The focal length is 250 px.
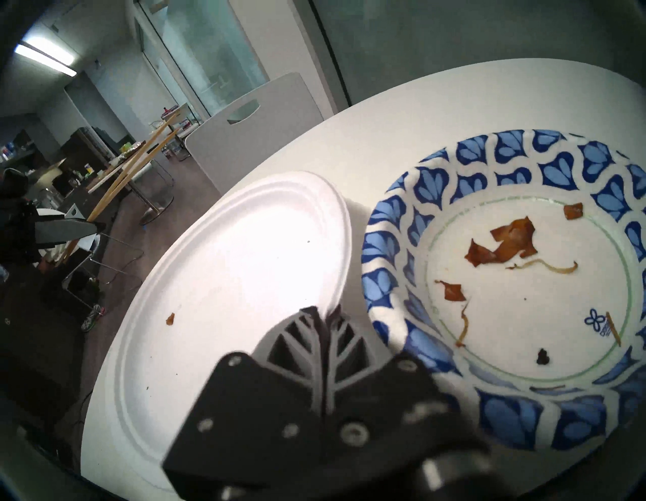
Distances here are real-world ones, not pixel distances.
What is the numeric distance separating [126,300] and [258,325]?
2.38m

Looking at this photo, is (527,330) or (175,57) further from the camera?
(175,57)

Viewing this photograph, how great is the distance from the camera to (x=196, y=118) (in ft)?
12.88

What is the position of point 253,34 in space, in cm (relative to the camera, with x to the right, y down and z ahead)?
(-31.4, -98.9, 101.8)

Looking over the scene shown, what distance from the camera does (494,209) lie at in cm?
15.7

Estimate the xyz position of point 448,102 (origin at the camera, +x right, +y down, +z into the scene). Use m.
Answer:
(0.171, -0.188, 0.298)

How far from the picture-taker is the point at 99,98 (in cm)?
398.0

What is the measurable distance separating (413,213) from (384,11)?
2.588ft

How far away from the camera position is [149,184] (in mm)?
3906

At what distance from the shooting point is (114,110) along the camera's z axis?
163.98 inches

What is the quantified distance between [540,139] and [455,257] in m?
0.10

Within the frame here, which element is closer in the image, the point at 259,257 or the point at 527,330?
the point at 527,330

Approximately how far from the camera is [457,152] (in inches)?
6.10

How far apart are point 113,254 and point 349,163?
364.3 centimetres

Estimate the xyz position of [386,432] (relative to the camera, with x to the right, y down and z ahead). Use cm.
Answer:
(1.5, 4.1, 4.8)

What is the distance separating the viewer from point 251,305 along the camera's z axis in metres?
0.19

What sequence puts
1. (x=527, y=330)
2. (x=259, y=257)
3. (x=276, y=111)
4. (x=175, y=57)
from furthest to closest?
(x=175, y=57) → (x=276, y=111) → (x=259, y=257) → (x=527, y=330)

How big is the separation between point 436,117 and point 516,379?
0.955ft

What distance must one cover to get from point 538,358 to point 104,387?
1.158ft

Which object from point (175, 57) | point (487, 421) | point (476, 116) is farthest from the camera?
point (175, 57)

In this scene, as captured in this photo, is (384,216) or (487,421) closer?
(487,421)

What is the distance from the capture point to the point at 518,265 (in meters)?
0.13

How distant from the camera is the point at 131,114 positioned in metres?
4.38
